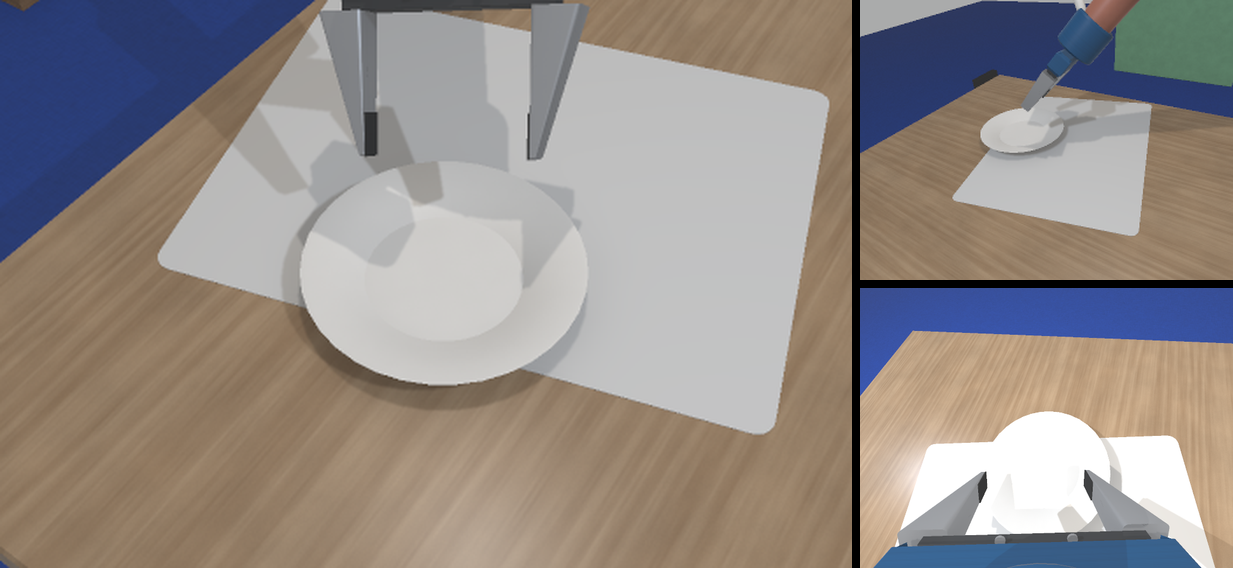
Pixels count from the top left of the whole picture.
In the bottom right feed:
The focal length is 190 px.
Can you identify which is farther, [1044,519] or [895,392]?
[895,392]

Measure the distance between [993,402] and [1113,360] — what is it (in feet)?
0.654

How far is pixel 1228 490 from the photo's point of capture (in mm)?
200

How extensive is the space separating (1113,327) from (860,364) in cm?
213.4

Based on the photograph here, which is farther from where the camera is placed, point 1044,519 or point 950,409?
point 950,409

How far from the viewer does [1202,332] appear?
46.37 inches

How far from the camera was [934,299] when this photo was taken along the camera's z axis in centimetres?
196.9

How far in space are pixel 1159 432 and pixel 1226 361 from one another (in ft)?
0.475

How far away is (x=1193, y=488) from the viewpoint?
205 mm

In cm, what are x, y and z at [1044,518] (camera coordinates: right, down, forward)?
(-0.2, 9.7, 20.5)

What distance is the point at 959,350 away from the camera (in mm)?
380

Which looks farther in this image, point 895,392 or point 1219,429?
point 895,392

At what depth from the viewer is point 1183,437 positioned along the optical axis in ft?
0.756

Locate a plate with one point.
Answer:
(1043, 474)

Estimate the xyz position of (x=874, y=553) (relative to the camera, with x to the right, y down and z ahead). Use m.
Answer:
(-0.211, 0.153, 0.229)

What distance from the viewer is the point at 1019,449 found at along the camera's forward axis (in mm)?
254

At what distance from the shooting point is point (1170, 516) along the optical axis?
7.77 inches

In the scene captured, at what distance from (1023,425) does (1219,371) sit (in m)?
0.270
